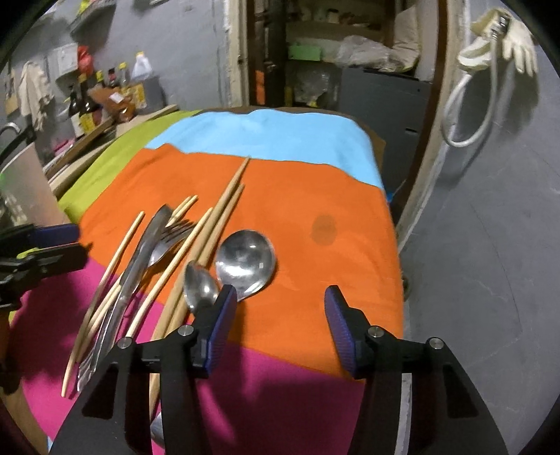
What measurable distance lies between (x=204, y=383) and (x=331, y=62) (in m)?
1.961

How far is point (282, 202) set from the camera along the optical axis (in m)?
0.193

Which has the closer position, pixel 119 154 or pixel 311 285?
pixel 311 285

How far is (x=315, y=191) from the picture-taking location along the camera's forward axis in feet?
0.659

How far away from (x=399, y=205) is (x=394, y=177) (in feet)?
0.890

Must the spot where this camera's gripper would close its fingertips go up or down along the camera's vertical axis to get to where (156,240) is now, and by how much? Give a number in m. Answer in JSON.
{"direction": "up", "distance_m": 0.031}

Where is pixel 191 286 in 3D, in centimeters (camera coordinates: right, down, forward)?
(-4.9, 2.9, 11.2)

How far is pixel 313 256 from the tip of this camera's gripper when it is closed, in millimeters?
40

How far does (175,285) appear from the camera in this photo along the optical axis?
12.9cm

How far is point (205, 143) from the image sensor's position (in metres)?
0.282

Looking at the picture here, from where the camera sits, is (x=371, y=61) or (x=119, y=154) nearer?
(x=119, y=154)

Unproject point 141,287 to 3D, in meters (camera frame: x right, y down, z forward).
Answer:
(-0.101, 0.040, 0.133)

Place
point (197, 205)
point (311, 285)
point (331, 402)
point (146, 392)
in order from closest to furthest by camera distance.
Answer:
point (146, 392), point (331, 402), point (311, 285), point (197, 205)

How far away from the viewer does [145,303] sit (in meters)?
0.120

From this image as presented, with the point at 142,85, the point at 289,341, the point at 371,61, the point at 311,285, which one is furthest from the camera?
the point at 371,61

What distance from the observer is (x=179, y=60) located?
0.503m

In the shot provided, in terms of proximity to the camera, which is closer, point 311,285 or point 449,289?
point 311,285

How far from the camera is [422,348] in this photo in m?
0.060

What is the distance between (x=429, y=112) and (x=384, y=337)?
2.783ft

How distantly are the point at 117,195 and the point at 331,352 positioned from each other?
280 millimetres

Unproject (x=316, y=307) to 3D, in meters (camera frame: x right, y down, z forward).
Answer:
(0.024, 0.045, 0.126)

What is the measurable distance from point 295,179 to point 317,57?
167.9cm

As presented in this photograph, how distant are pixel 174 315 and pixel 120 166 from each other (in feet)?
0.917

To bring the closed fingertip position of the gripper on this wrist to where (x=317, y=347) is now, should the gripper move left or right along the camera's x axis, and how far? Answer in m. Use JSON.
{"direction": "right", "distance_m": 0.021}

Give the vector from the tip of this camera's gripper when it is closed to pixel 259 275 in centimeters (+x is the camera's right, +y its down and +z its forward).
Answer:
(-1.3, -1.0, 0.6)

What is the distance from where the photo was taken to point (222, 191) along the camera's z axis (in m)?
0.209

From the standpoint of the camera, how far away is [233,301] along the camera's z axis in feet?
0.357
